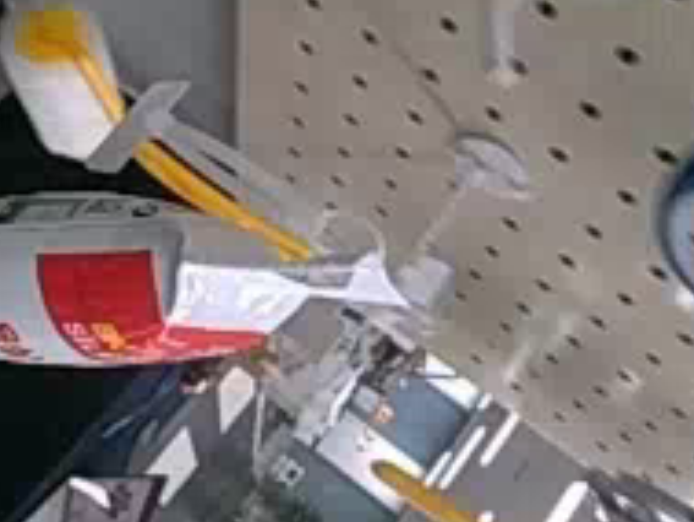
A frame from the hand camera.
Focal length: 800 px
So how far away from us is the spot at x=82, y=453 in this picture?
155.5 centimeters

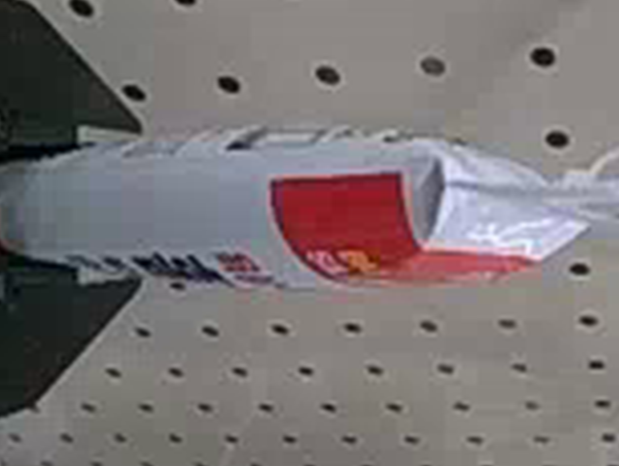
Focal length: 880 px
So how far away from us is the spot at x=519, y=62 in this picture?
21.9 centimeters

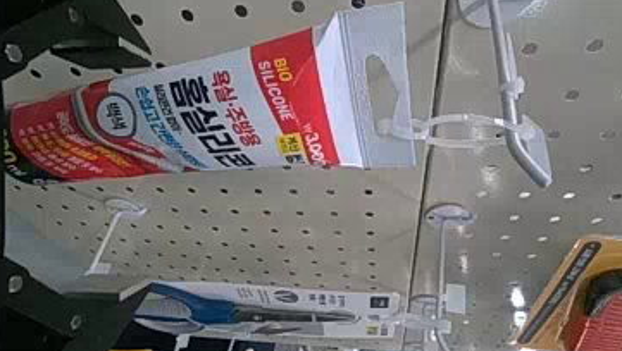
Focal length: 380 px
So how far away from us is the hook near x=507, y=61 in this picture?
13.2 centimeters

